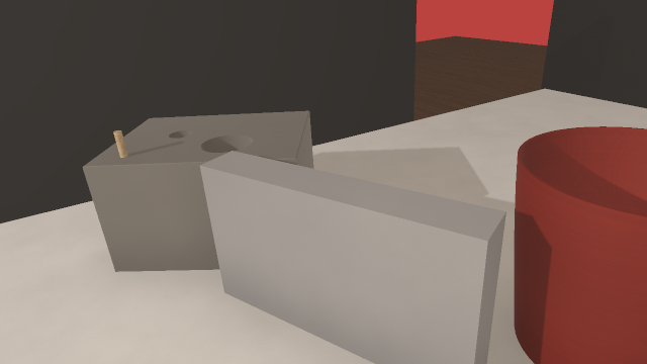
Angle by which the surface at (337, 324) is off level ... 90°
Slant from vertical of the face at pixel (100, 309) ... 90°
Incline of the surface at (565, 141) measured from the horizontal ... 87°
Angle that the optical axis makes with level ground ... 25°
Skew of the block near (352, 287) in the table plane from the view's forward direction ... 54°
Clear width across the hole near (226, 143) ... 3.4 centimetres
